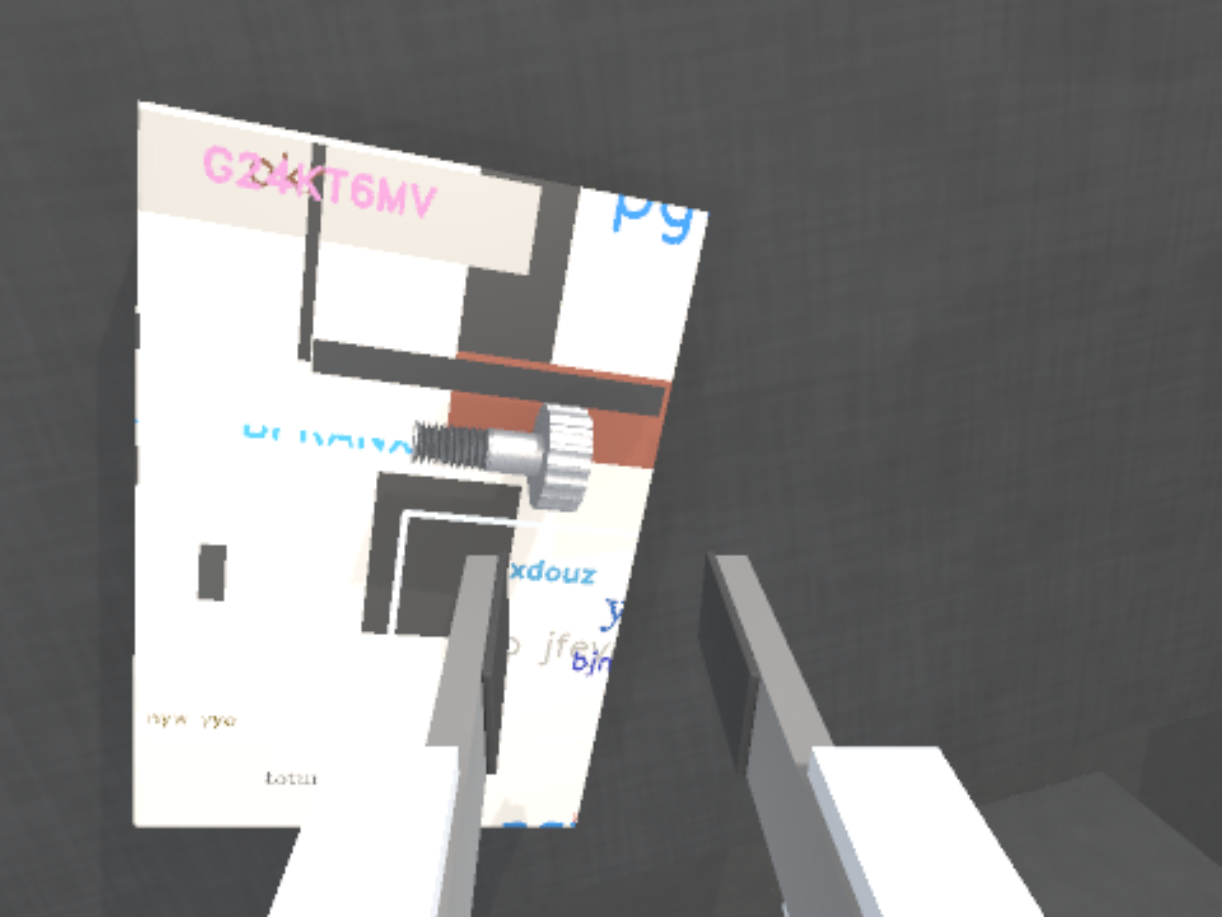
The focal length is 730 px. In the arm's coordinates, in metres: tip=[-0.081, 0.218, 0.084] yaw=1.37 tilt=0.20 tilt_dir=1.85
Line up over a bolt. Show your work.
Bolt: pixel (520, 454)
Going straight down, the gripper lands at: (573, 531)
Gap right in the image ≈ -0.015 m
Gap up in the image ≈ 0.027 m
Image right, in the arm's axes = (cos(yaw), sin(yaw)) = (cos(1.37), sin(1.37)) = (0.199, 0.980)
Image up, in the arm's axes = (-sin(yaw), cos(yaw)) = (-0.980, 0.199)
Move = gap right × image right + gap up × image up = -0.015 × (0.199, 0.980) + 0.027 × (-0.980, 0.199) = (-0.029, -0.009) m
Target = tip + move = (-0.081, 0.218) + (-0.029, -0.009) = (-0.110, 0.209) m
Distance to move = √((-0.029)² + (-0.009)²) = 0.030 m
Lined up before moving (within 0.02 m)? 0.030 ≥ 0.02, so no
